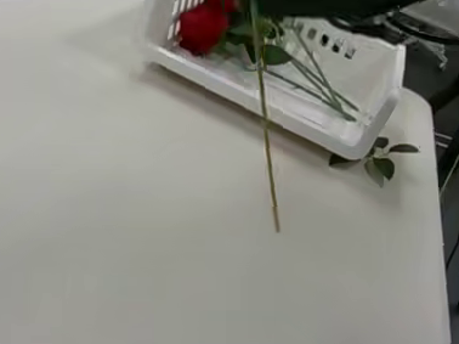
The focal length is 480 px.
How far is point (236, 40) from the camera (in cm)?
75.5
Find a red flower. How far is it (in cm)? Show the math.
Pixel: (202, 26)
Edge pixels: (180, 40), (227, 17)
Apparent size = sqrt((227 - 180)**2 + (40 - 17)**2) = 52 px
Physical size ~ 8.1 cm
Depth = focal length * physical size / apparent size = 480 * 8.1 / 52 = 74.8 cm
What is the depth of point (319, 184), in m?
0.602
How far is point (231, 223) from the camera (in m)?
0.491
